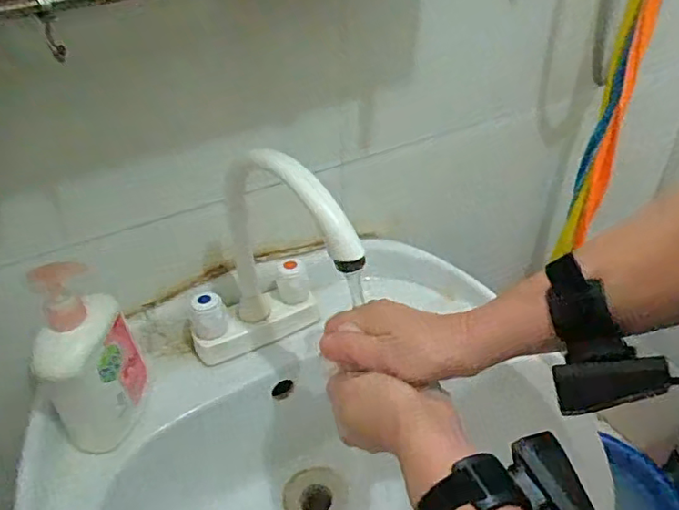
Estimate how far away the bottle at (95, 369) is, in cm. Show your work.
Opposite edges: (37, 267), (119, 445)
Real span ≈ 17.4 cm
Span in the image = sqrt((119 - 37)^2 + (445 - 267)^2) = 196 px
Focal length ≈ 570 px
Depth = focal length * real span / span in the image = 570 * 17.4 / 196 = 50.6 cm
